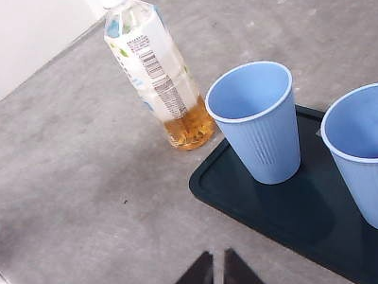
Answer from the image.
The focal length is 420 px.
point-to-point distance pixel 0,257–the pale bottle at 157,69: 30.9 centimeters
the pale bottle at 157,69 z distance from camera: 44.5 centimeters
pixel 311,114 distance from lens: 48.1 centimeters
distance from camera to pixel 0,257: 53.8 centimeters
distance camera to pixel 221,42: 67.6 centimeters
